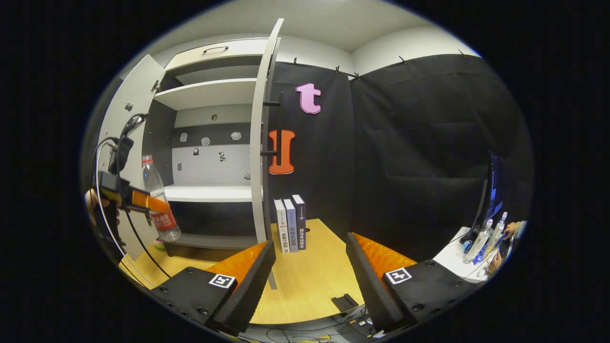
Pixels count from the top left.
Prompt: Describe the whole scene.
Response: A gripper with black and orange fingers reaches over a wooden table where a few books stand upright. Behind it are an open white cabinet with shelves and walls covered in black fabric, with pink and orange letter shapes hung up. On the left, another orange and black gripper is by a clear bottle with a red label, and more bottles stand on a white surface at the right.

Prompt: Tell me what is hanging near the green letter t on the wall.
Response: The letter t on the wall is pink, not green, and an orange letter-like shape hangs below it.

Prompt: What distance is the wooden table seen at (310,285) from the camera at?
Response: ~16.9in.

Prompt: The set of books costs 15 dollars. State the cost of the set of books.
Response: The set of books costs 15 dollars.

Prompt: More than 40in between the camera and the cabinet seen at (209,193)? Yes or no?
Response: No.

